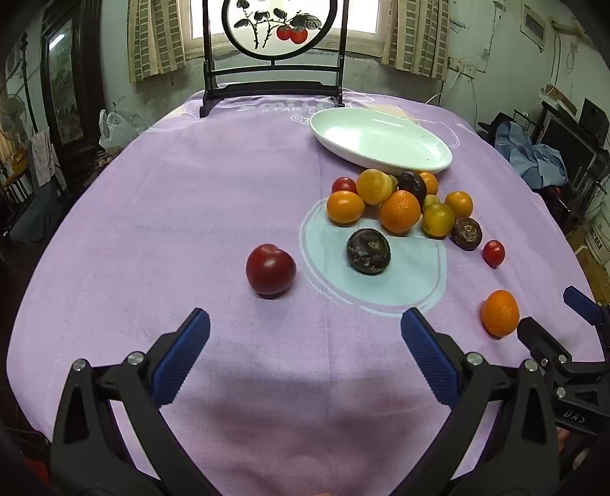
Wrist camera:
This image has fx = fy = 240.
### Which is closer to the camera if you compare point (281, 379) and point (156, 79)? Format: JSON
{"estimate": "point (281, 379)"}

### What's the as-the-crow-flies distance from point (155, 113) to point (161, 240) (cm)? No need to be exact. Format: JSON
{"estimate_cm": 133}

### How far do you reckon point (153, 266) is from point (156, 79) (cm)? No need to be exact. Format: JSON
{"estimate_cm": 135}

### How far back from the lens is point (153, 266) (cm)? No need to be exact. Format: JSON
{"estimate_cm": 20}

### Point (161, 240) — depth (cm)? No need to be exact. Format: JSON
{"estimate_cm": 22}

### Is point (155, 113) in front of point (386, 371), as seen from the camera? Format: JSON
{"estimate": false}

### Need depth of point (134, 173) from the camera. Give it in cm. No need to be exact. Format: JSON
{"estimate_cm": 30}

### Give me the direct distance from point (134, 173) to point (386, 371). Give it in cm. No need to be exact. Format: JSON
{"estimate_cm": 43}

